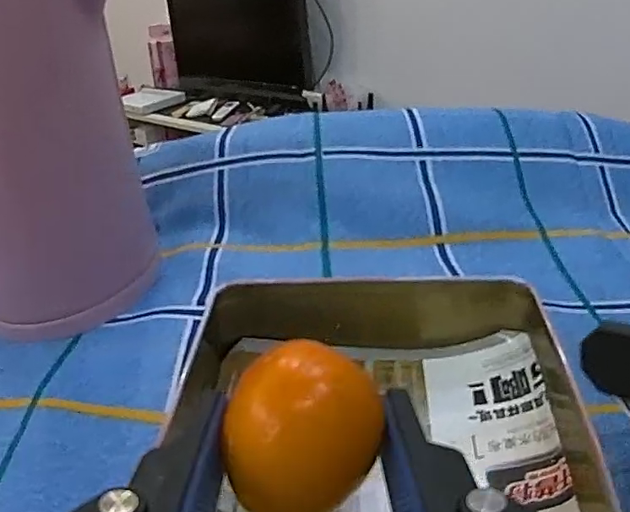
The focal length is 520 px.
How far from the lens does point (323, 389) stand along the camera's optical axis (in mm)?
101

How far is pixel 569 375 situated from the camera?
17.5cm

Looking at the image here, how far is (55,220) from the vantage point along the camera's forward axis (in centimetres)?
26.3

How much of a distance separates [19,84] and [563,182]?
0.38 metres

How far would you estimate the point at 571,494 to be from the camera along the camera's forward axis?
0.539 feet

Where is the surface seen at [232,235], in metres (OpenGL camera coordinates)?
(-0.060, 0.015, -0.374)

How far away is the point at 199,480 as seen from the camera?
0.09 meters

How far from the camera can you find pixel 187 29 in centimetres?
199.8

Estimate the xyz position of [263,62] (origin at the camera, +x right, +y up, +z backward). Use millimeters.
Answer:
(-188, 723, -1832)

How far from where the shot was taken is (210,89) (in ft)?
6.81

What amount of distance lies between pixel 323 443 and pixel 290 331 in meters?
0.16

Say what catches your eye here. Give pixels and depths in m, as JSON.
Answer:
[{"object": "tray", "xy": [377, 293], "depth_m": 0.239}, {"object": "checked tablecloth", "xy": [486, 204], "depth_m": 0.364}]

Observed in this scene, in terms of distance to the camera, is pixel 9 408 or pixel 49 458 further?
pixel 9 408

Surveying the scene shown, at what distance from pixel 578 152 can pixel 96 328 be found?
0.39 m

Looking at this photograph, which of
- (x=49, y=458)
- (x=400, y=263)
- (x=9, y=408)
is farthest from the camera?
(x=400, y=263)

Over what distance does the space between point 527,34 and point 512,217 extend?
3.965 ft

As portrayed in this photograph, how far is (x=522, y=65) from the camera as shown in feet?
4.42

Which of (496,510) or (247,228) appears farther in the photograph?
(247,228)
